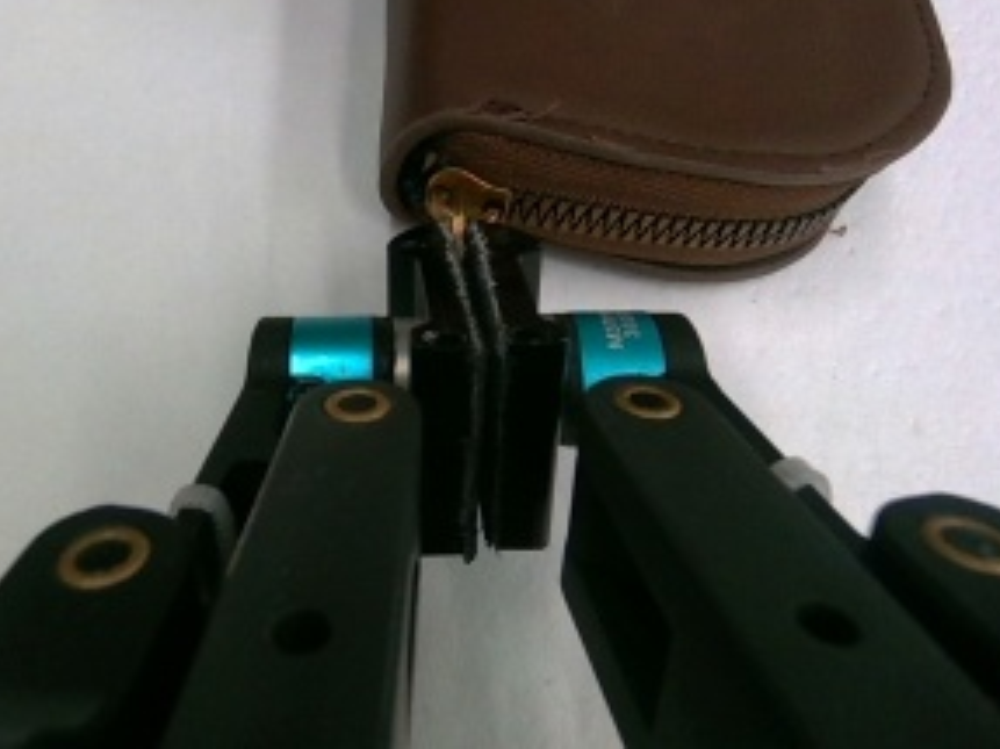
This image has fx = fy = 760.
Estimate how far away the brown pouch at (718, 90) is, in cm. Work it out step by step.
True size ≈ 8.2 cm
Opposite edges: (388, 90), (949, 90)
Apparent size = 949 - 388 = 561 px
Depth = focal length × true size / apparent size = 760 × 8.2 / 561 = 11.1 cm
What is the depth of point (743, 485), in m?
0.058
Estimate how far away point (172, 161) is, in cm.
12.1
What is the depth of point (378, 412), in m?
0.069
